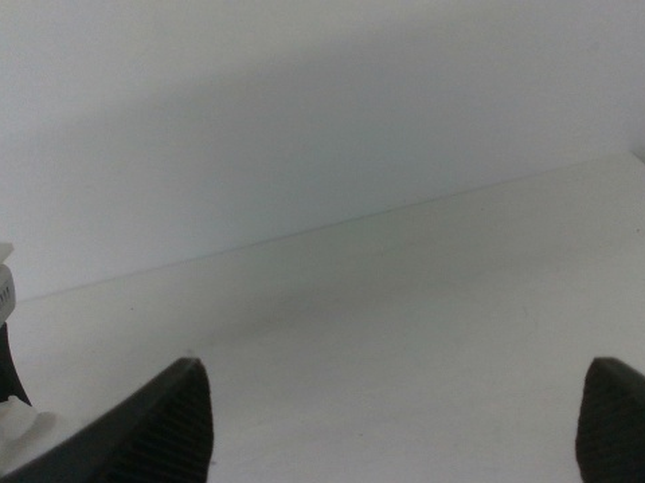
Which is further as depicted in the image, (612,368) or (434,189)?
(434,189)

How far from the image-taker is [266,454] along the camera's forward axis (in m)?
0.383

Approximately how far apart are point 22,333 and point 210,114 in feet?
1.008

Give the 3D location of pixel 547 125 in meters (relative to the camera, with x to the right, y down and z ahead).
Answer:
(0.222, -0.115, 0.591)

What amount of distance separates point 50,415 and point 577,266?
432mm

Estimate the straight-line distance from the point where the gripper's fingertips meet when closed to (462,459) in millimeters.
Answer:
239

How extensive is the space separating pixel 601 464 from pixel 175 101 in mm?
564

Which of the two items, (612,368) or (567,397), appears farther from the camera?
(567,397)

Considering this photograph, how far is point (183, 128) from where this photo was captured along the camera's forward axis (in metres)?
0.618

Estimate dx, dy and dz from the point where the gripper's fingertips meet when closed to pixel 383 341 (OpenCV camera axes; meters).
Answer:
(0.032, 0.042, 0.329)

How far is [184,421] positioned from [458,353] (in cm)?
32.9

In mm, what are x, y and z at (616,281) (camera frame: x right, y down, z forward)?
(210, 28, 426)

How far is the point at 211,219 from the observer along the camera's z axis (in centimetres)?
66.5

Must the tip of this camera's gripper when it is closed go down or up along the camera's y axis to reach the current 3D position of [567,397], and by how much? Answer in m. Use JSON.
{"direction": "down", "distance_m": 0.058}

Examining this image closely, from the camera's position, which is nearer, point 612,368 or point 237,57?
point 612,368

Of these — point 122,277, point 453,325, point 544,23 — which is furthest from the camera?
point 122,277

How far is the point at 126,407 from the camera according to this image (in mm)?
97

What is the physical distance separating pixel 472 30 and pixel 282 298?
11.89 inches

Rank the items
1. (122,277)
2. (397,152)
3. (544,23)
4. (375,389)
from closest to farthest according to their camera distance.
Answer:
1. (375,389)
2. (544,23)
3. (397,152)
4. (122,277)

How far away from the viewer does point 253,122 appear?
0.610 metres

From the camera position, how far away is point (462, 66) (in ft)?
1.872

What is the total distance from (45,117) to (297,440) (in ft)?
1.411

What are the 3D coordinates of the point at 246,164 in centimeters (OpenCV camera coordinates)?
(-7.8, -8.0, 63.2)

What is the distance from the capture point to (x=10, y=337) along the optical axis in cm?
65.9

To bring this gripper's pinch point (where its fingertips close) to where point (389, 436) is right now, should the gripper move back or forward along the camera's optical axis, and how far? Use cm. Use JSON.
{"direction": "forward", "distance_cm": 24.6}

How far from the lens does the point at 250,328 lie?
0.527 metres

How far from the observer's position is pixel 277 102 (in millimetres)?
599
